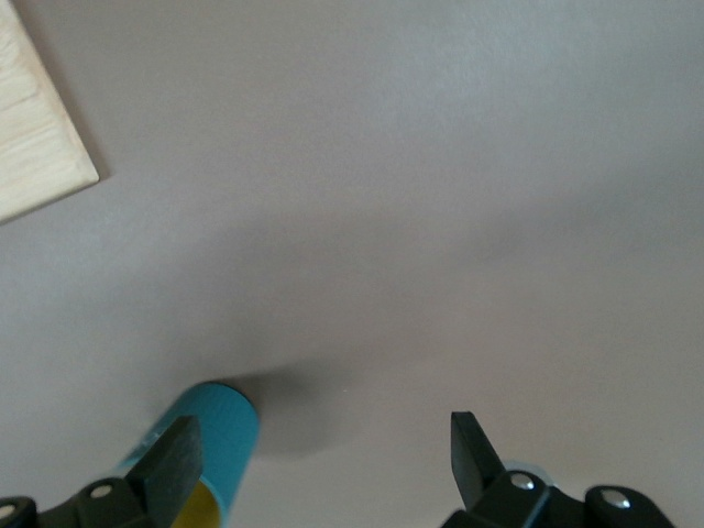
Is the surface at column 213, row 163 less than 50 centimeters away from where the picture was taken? yes
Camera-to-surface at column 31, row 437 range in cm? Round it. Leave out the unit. 36
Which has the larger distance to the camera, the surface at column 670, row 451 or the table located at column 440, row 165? surface at column 670, row 451
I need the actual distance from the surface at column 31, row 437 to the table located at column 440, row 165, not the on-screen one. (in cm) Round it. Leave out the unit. 41
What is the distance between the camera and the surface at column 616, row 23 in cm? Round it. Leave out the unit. 28
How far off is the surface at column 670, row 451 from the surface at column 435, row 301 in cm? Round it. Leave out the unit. 24
